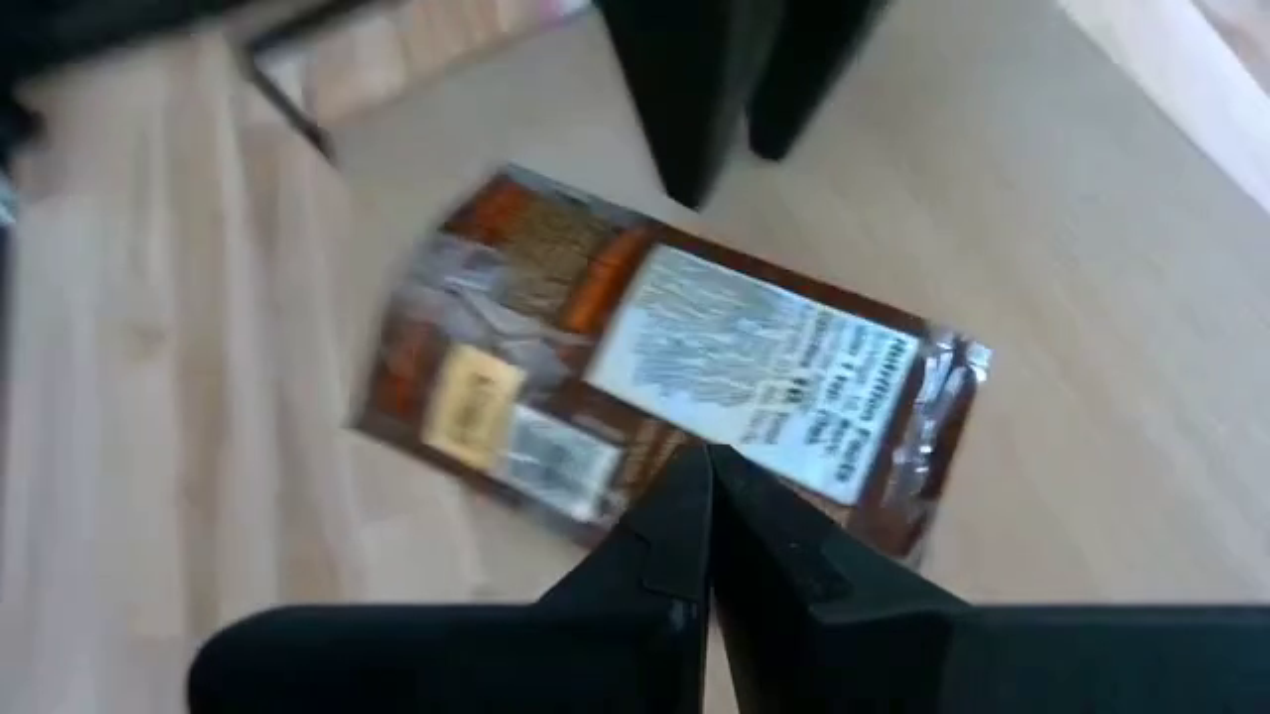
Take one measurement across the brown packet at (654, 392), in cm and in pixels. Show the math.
True span ≈ 27.8 cm
Endpoints: (391, 294), (939, 498)
Apparent span = sqrt((939 - 391)^2 + (498 - 294)^2) = 585 px
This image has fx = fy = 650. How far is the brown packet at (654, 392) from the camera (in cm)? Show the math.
Distance = focal length * true span / apparent span = 650 * 27.8 / 585 = 30.9 cm
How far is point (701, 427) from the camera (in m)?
0.291
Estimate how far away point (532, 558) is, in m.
0.282
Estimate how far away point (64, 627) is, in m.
0.296
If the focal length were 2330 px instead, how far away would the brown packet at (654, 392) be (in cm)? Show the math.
Distance = focal length * true span / apparent span = 2330 * 27.8 / 585 = 110.7 cm
